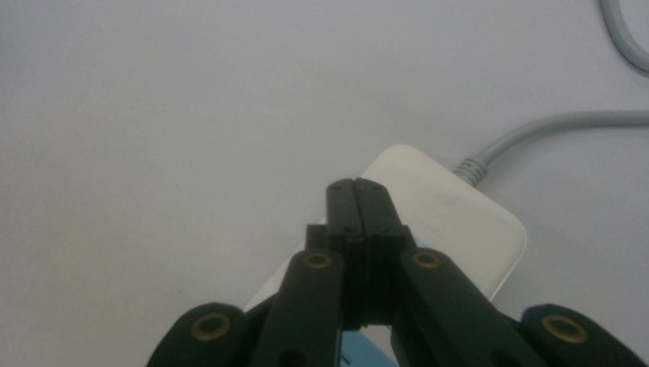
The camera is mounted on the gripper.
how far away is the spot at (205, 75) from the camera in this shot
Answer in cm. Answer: 21.4
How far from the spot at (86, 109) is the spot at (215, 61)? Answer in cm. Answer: 8.8
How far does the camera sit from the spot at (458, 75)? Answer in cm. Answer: 19.6
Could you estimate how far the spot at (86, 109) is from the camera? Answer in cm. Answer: 21.3
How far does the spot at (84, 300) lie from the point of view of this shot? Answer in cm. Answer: 17.0
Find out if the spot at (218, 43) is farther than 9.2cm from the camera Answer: yes
